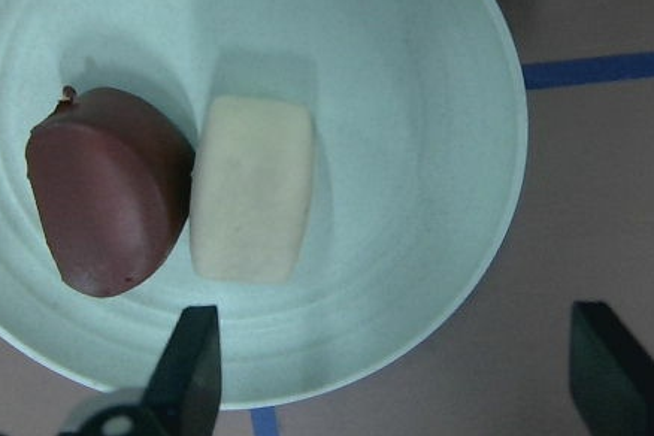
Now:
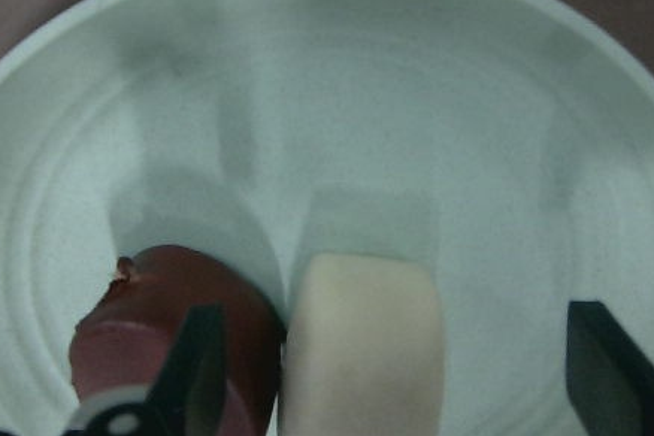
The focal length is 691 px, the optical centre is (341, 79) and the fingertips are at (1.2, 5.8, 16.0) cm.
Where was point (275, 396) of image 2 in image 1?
[187, 200]
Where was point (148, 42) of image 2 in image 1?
out of view
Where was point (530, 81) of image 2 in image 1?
out of view
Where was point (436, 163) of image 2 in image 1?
[312, 25]
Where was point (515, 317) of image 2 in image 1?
[381, 156]
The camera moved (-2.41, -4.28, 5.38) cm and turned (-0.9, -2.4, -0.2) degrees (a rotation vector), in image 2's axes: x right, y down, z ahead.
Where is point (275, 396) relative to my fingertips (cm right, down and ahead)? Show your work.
Same point in image 1: (187, 200)
Lens distortion: small
Without the rotation = (187, 200) rotated by (0.9, 2.4, 0.2) degrees = (217, 187)
Parallax in y = 187 - 396 = -209 px
Pixels from centre = 187 - 79 = 108 px
Depth = (focal length * move down - pixels from centre * move ahead) / parallax = (691 * (-4.28) - 108 * 5.38) / (-209) = (-2957.48 - 581.04) / (-209) = -3538.52 / (-209) = 16.9 cm
Right of the camera = (x - centre x) * depth / focal length = (275 - 341) * 16.9 / 691 = -1.6 cm
Down from the camera = (y - centre y) * depth / focal length = (396 - 79) * 16.9 / 691 = 7.8 cm
Offset = (right, down, depth) - fingertips = (-1.6, 7.8, 16.9) - (1.2, 5.8, 16.0) = (-2.8, 2.0, 0.9) cm
Between the fingers? no
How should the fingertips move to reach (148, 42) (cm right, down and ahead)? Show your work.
Same point in image 1: out of view, so can't triangulate
Estimated depth ~ 15.3 cm
Right of the camera = (x - centre x) * depth / focal length = (148 - 341) * 15.3 / 691 = -4.3 cm
Down from the camera = (y - centre y) * depth / focal length = (42 - 79) * 15.3 / 691 = -0.8 cm
Offset = (right, down, depth) - fingertips = (-4.3, -0.8, 15.3) - (1.2, 5.8, 16.0) = (-5.5, -6.6, -0.7) cm
Between the fingers? no
